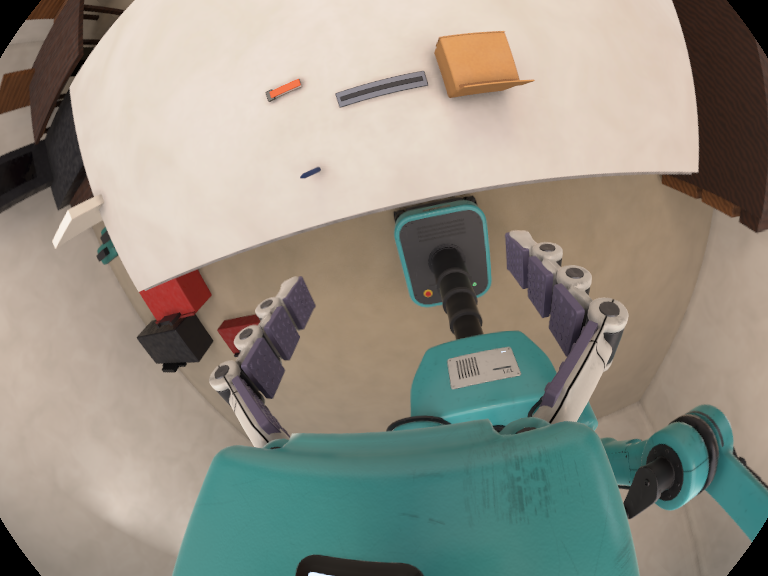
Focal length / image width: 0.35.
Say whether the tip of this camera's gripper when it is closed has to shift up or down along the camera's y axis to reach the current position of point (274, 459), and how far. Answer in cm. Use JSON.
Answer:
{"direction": "down", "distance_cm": 4.3}

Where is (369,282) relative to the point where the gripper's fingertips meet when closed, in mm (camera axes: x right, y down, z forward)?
(-105, -26, 1596)

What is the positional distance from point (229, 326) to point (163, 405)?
171.0cm

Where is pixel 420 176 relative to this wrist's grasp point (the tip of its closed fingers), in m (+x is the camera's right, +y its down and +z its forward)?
(0.088, -0.295, 0.540)

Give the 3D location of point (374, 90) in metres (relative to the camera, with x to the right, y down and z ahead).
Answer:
(-0.024, -0.504, 0.561)

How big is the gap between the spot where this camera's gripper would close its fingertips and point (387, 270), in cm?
154.5

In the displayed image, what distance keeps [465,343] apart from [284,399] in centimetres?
249.2

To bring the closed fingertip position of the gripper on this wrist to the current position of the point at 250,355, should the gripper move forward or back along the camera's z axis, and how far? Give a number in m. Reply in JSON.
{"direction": "back", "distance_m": 0.050}

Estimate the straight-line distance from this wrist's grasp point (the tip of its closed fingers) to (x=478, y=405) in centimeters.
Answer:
51.9

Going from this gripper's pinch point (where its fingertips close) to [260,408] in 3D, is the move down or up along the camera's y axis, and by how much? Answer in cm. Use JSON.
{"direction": "down", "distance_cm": 4.8}

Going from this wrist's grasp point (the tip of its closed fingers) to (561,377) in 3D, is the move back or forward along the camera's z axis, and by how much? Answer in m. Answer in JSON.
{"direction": "back", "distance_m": 0.093}

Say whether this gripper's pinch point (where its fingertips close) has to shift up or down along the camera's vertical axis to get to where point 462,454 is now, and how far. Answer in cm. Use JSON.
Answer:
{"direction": "down", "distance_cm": 3.7}

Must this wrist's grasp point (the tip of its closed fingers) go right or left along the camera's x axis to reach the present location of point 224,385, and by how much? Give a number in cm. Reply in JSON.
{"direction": "left", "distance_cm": 7.3}

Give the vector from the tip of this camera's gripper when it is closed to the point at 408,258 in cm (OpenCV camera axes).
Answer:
(11.5, -14.2, 122.6)

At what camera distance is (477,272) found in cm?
139.0

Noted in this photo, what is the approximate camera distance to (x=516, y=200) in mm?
1387

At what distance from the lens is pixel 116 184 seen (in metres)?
0.69

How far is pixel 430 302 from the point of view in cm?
151.0

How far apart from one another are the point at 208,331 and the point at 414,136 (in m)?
2.42

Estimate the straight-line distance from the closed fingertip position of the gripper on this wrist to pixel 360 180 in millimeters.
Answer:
631
